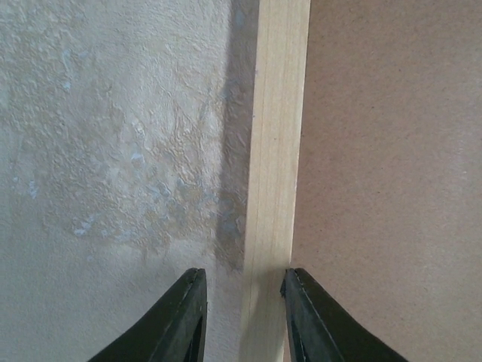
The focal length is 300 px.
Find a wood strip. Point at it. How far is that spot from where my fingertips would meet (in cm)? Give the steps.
Where the fingertips would meet: at (246, 286), depth ≈ 9.5 cm
Wood strip: at (283, 18), depth ≈ 9.1 cm
Ahead = object depth - fingertip depth = 9.1 - 9.5 = -0.4 cm
Right of the fingertips ≈ 1.2 cm
Down from the fingertips ≈ -8.5 cm
Straight-line distance = √(ahead² + right² + down²) = √((-0.4)² + 1.2² + (-8.5)²) = 8.6 cm
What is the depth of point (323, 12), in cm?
9.4
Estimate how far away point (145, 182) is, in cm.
11.0
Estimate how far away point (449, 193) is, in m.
0.096
